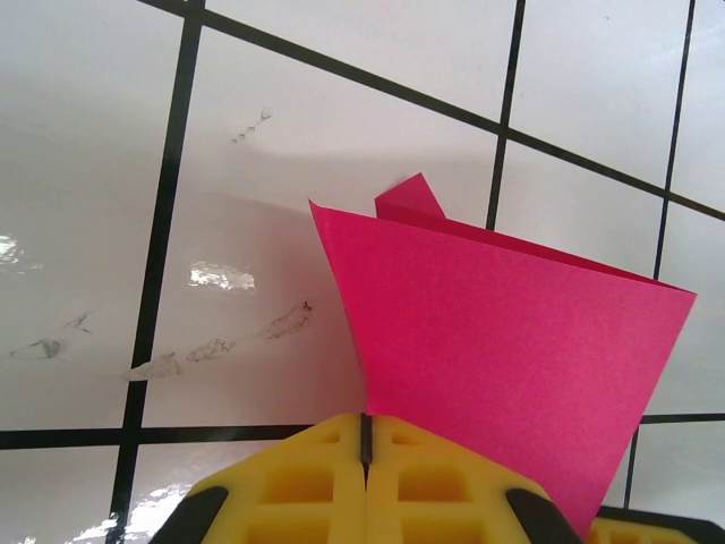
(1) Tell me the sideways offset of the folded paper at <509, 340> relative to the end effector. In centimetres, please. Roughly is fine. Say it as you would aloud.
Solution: Right three centimetres
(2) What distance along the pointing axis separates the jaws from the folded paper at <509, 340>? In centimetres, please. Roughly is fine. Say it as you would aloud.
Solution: Two centimetres
